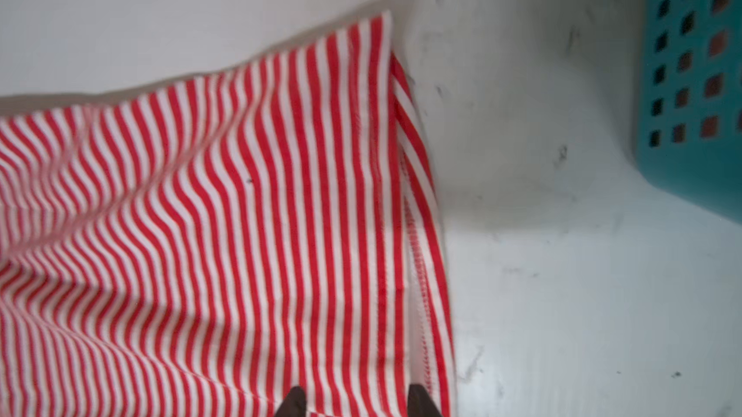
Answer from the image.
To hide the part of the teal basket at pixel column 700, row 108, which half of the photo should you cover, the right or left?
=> right
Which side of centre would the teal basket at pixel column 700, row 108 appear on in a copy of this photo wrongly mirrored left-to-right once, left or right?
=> left
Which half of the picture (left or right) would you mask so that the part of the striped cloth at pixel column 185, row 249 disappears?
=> left
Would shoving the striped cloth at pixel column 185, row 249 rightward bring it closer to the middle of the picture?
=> yes
